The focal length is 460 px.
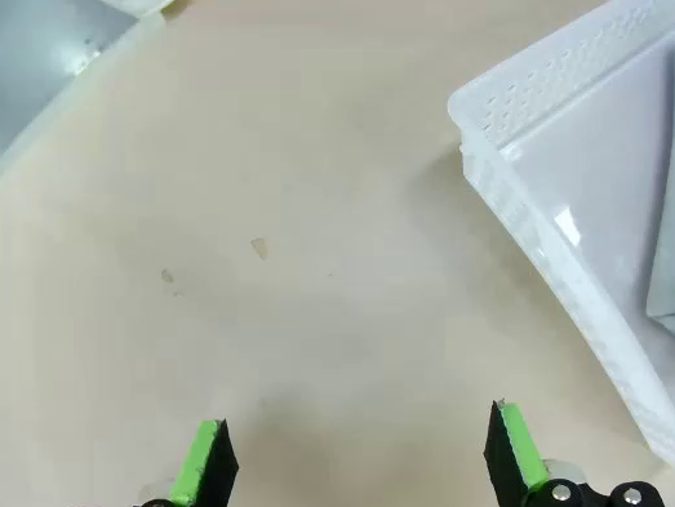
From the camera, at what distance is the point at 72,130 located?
0.994 ft

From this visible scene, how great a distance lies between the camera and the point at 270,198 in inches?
10.53

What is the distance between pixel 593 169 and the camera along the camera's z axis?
0.242 meters

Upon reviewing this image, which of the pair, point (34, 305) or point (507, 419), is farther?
point (34, 305)

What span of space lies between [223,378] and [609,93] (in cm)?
29.2

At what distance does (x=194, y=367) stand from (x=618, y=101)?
30.7 centimetres

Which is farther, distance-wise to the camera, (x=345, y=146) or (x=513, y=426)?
(x=345, y=146)

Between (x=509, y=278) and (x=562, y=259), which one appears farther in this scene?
(x=509, y=278)

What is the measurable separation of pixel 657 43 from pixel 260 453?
1.215 ft

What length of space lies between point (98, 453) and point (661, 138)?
41.1 cm

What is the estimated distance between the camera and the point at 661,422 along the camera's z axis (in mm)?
174

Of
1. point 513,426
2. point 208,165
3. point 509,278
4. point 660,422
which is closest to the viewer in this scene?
point 513,426

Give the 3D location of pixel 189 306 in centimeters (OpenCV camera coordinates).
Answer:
(-8.7, 3.0, 26.3)

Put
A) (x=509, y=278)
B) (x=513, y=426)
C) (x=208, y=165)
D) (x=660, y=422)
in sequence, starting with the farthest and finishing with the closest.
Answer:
(x=208, y=165), (x=509, y=278), (x=660, y=422), (x=513, y=426)

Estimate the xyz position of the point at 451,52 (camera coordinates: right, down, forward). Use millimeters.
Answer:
(70, -127, 269)

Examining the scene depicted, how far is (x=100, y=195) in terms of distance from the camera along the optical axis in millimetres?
287

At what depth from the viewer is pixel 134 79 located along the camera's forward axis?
0.990 ft

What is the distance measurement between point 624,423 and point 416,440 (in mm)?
120

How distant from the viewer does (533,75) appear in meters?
0.202

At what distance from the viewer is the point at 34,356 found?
0.899ft

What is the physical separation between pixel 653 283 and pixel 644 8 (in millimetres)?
160

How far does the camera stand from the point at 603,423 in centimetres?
21.6

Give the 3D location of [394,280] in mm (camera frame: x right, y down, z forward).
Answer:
(31, 14, 248)
